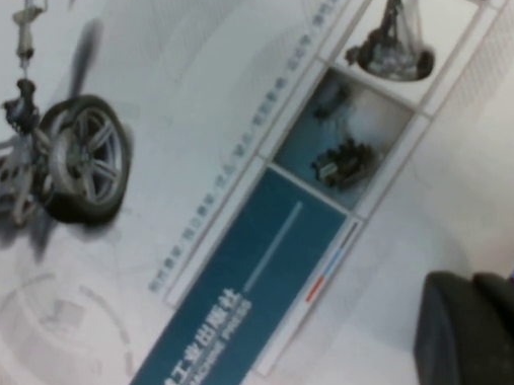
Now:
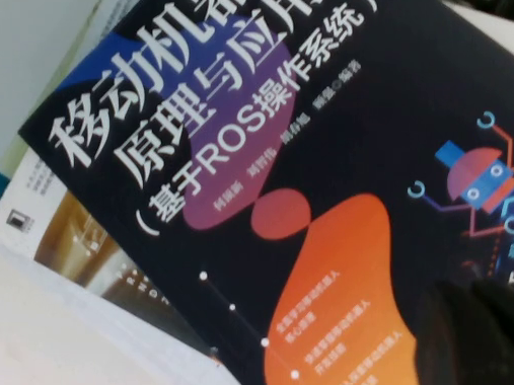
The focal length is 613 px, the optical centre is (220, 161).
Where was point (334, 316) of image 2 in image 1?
out of view
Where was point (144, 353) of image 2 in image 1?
out of view
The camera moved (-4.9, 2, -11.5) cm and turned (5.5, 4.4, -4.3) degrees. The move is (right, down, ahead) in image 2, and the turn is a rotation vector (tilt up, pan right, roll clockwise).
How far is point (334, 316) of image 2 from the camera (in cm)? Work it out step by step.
Same point in image 1: out of view, so can't triangulate
Depth ≈ 24.8 cm
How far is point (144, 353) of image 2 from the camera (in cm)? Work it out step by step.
Same point in image 1: out of view, so can't triangulate
Depth ≈ 31.2 cm
